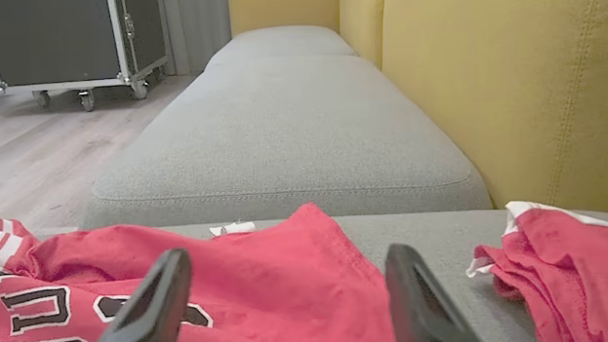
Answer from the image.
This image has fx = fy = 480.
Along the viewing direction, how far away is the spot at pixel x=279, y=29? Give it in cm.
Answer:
Estimated at 247.0 cm.
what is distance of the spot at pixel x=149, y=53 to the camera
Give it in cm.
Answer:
Roughly 292.8 cm from the viewpoint.
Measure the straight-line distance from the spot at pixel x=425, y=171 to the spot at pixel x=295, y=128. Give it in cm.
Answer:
~21.6 cm
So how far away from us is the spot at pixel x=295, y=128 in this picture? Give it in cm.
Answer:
Looks like 75.7 cm.
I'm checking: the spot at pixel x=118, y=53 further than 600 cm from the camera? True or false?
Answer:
false
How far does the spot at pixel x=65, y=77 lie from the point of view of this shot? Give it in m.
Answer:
The depth is 2.506 m.
